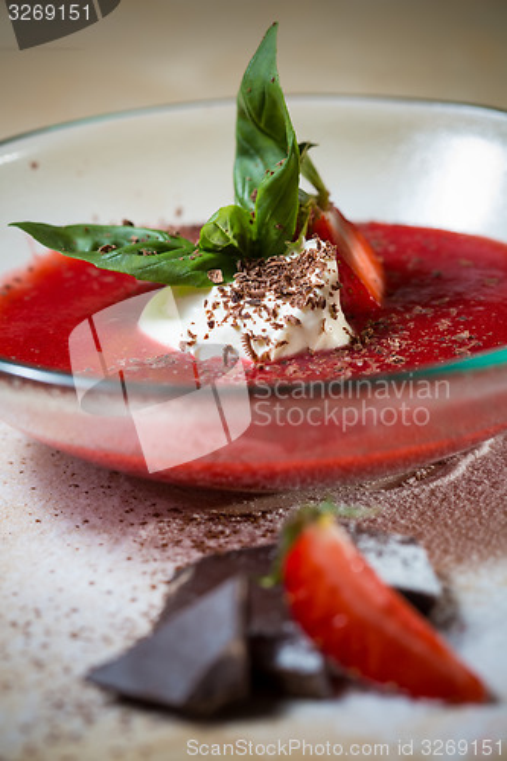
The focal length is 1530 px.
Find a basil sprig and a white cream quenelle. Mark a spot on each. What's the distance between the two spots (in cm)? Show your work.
Basil sprig: at (232, 222), depth ≈ 31.3 cm
White cream quenelle: at (258, 308), depth ≈ 30.8 cm
Difference in the image plane ≈ 1.8 cm
Depth difference = 31.3 - 30.8 = 0.5 cm
Straight-line distance = sqrt(difference in the image plane^2 + depth difference^2) = sqrt(1.8^2 + 0.5^2) = 1.9 cm
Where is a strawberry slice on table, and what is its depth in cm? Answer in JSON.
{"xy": [367, 617], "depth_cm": 24.0}
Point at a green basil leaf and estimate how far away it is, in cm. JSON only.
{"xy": [265, 152], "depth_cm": 33.6}
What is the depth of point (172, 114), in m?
0.41
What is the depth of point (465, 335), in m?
0.31
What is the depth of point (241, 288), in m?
0.31
